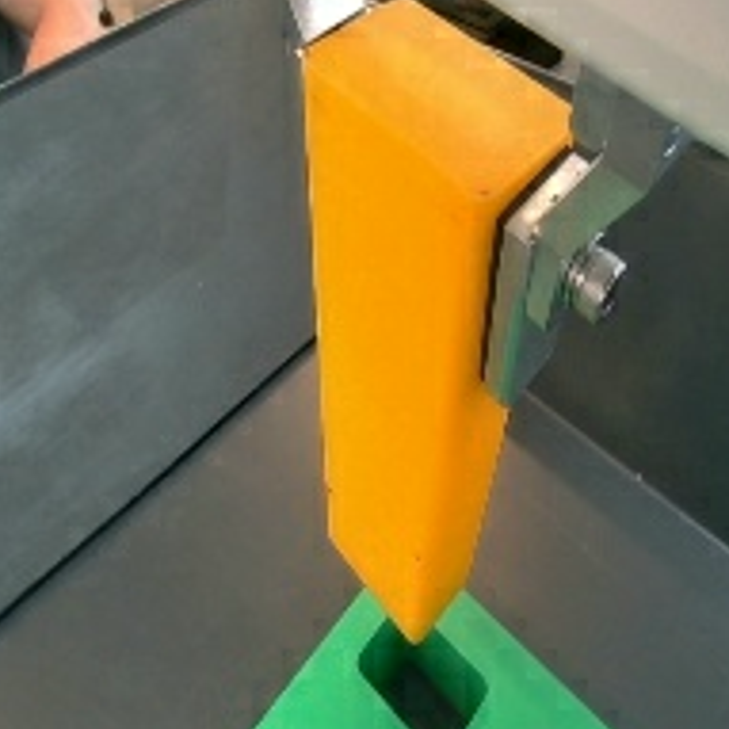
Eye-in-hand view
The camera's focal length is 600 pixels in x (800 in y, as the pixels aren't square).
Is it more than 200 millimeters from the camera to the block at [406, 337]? no
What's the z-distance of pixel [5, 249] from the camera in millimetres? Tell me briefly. Around 386 millimeters.
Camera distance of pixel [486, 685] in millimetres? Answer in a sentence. It's 257 millimeters away.
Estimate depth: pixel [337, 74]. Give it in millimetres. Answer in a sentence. It's roughly 121 millimeters from the lens.
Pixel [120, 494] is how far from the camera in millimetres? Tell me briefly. 390 millimeters.
